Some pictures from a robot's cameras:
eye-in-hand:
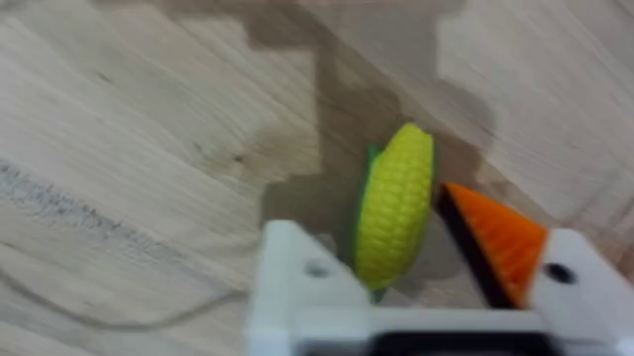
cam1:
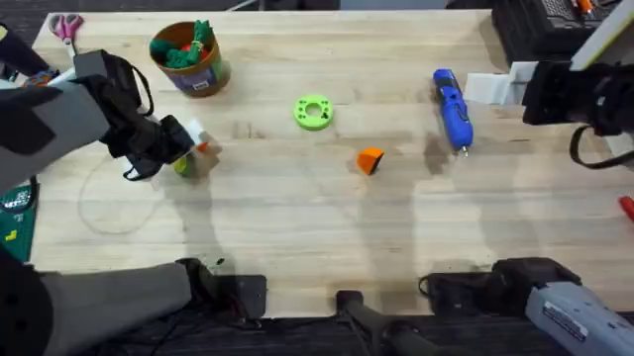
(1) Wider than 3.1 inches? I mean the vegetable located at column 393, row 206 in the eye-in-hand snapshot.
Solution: No
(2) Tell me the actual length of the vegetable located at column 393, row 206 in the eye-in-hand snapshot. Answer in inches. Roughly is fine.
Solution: 3
